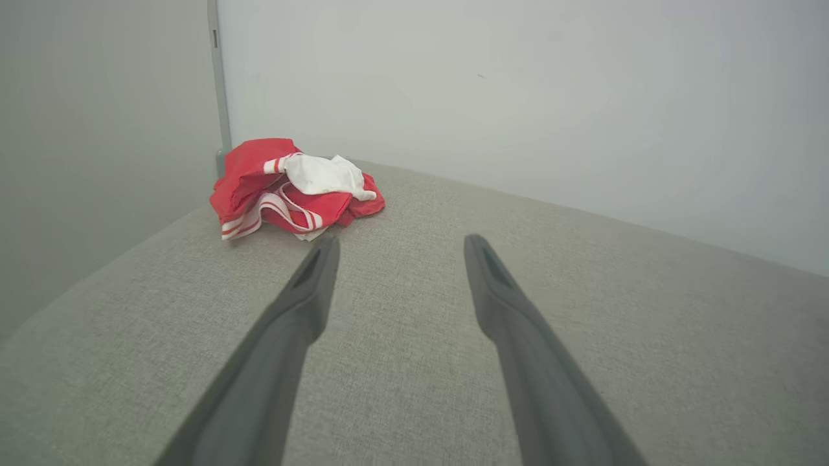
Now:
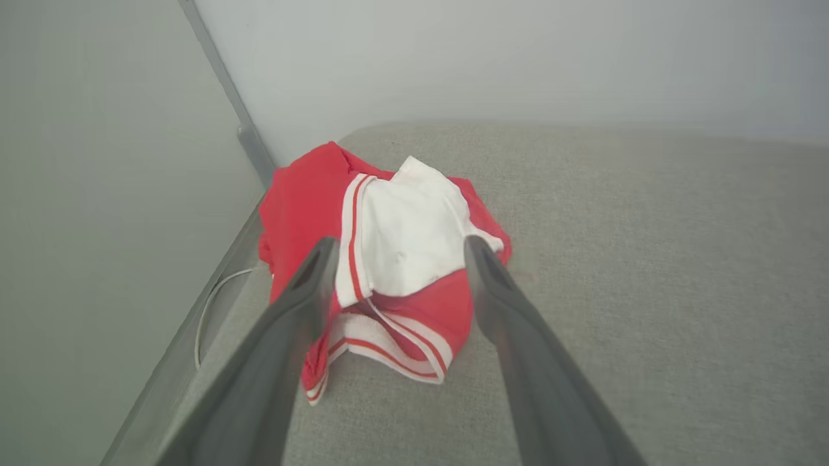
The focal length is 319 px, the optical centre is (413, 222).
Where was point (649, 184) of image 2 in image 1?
[485, 203]
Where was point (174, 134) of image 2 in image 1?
[166, 132]
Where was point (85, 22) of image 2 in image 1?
[141, 35]
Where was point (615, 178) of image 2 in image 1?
[466, 197]
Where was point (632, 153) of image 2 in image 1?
[484, 191]
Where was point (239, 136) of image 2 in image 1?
[217, 156]
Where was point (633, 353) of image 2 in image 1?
[435, 256]
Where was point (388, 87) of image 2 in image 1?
[344, 143]
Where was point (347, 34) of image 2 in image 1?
[323, 100]
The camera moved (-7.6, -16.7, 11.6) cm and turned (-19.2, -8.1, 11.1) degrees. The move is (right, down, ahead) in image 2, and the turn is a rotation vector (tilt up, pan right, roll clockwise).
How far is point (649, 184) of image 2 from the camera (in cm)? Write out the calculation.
Same point in image 1: (485, 203)
Lens distortion: small
Without the rotation = (485, 203) rotated by (19.2, 8.1, -11.1) degrees = (526, 65)
Shift in x = 526 - 649 = -123 px
Pixels from centre = 526 - 413 = 113 px
Depth = (focal length * move right - pixels from centre * move ahead) / shift = (319 * (-7.6) - 113 * 11.6) / (-123) = (-2424.4 - 1310.8) / (-123) = -3735.2 / (-123) = 30.4 cm
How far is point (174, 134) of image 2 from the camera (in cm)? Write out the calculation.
Same point in image 1: (166, 132)
Lens distortion: small
Without the rotation = (166, 132) rotated by (19.2, 8.1, -11.1) degrees = (182, 68)
Shift in y = 68 - 134 = -66 px
Pixels from centre = 68 - 222 = -154 px
Depth = (focal length * move down - pixels from centre * move ahead) / shift = (319 * (-16.7) - (-154) * 11.6) / (-66) = (-5327.3 - (-1786.4)) / (-66) = -3540.9 / (-66) = 53.6 cm
